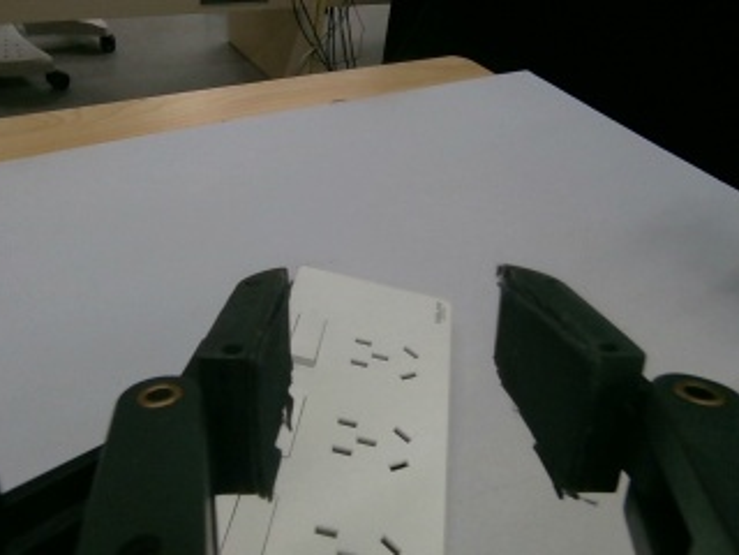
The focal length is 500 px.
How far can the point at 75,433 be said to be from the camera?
0.20 m

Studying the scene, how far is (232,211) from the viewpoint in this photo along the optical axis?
0.33 metres

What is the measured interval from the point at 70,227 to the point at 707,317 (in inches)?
16.23

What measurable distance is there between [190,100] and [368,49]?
4.501ft

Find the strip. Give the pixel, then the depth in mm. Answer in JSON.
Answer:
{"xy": [370, 426], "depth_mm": 210}

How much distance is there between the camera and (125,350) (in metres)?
0.24

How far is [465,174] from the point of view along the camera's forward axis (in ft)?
1.37

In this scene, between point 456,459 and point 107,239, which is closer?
point 456,459

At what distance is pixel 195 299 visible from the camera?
0.27m

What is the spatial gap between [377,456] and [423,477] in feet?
0.07

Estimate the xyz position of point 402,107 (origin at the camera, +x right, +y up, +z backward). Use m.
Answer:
(0.032, 0.163, -0.484)

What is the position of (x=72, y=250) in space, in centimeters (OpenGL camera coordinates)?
(-17.0, 1.5, -27.7)

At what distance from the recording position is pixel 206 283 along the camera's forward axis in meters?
0.28

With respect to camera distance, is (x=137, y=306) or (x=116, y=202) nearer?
(x=137, y=306)

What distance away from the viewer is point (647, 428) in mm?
71

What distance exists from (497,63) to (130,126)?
919 mm

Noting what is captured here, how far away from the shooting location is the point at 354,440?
0.20m

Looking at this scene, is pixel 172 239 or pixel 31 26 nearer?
pixel 172 239
